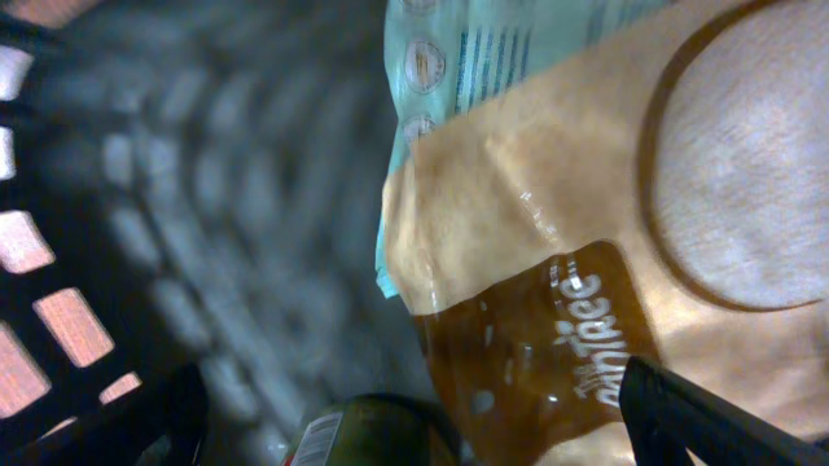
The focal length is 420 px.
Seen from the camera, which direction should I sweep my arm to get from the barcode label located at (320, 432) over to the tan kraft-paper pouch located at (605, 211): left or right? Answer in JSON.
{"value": "right"}

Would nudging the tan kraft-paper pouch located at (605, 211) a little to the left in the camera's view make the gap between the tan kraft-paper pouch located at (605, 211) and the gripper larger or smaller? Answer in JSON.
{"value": "smaller"}

